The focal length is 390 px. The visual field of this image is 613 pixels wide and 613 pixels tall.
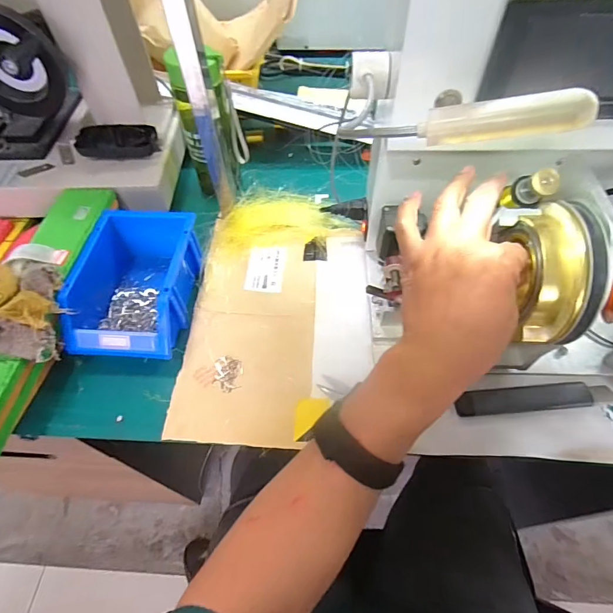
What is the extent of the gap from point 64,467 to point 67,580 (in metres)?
0.289

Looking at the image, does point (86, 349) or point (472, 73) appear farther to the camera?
point (86, 349)

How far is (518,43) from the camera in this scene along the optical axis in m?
0.279

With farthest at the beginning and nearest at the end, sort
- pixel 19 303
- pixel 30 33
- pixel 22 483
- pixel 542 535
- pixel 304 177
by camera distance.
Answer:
pixel 22 483 → pixel 542 535 → pixel 304 177 → pixel 30 33 → pixel 19 303

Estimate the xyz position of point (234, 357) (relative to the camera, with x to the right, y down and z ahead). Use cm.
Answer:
(-8.4, 6.0, 45.1)

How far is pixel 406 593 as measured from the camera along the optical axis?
1.614 ft

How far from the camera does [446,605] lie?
46.5 cm

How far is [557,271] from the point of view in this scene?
0.975 ft

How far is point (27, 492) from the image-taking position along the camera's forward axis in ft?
3.504

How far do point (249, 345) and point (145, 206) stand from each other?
0.267 metres

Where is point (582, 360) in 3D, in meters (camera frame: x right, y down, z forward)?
(0.304, 0.060, 0.424)

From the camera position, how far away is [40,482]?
107.2cm

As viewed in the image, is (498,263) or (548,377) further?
(548,377)

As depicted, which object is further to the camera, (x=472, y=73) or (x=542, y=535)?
(x=542, y=535)

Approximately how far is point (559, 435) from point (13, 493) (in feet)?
4.392

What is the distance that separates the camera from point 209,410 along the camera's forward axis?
0.419 m

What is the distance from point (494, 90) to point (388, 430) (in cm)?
27.5

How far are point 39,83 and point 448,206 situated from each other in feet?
1.780

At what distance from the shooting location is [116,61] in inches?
19.43

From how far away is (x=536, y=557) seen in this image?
3.041ft

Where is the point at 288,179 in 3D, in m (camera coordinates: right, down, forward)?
(-0.030, -0.205, 0.624)

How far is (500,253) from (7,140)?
687mm

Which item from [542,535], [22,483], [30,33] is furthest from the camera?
[22,483]
